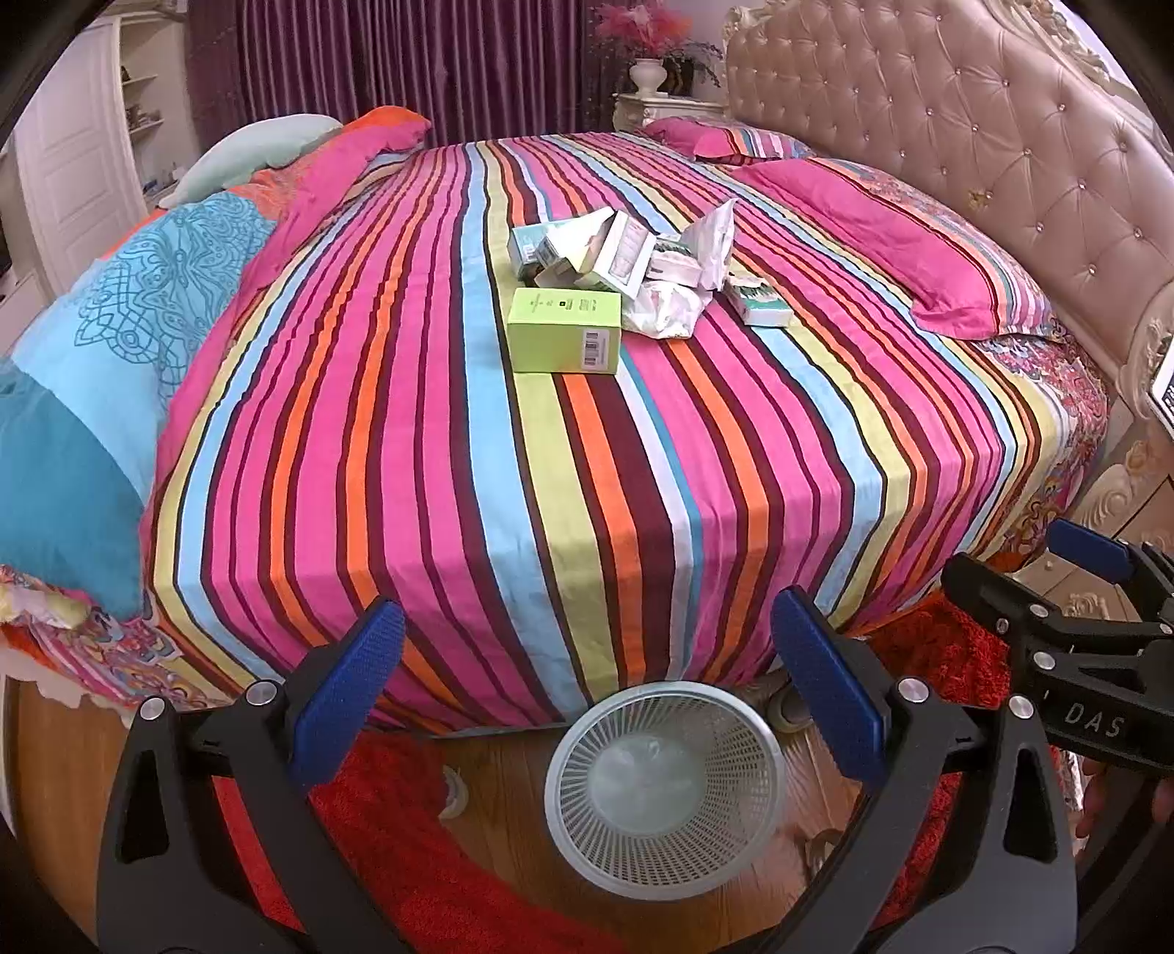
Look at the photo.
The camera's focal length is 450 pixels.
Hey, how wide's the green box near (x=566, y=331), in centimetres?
roughly 8.6 centimetres

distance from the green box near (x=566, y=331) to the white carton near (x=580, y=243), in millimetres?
roughly 128 millimetres

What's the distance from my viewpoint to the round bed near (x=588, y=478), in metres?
roughly 0.293 metres

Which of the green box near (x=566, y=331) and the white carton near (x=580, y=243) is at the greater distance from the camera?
the white carton

